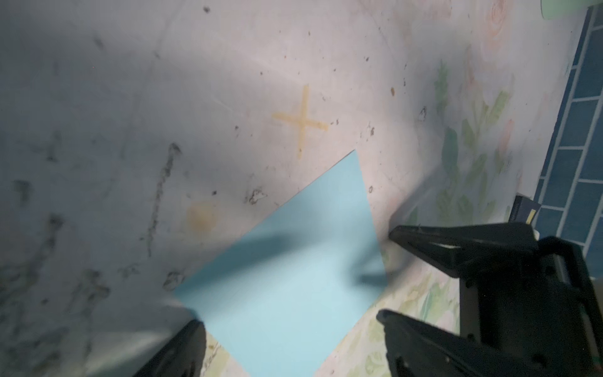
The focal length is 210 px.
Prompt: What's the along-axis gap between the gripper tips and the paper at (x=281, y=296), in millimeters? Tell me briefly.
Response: The paper at (x=281, y=296) lies ahead of the gripper tips, along the gripper axis, by 22mm.

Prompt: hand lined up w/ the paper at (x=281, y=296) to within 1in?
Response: Yes

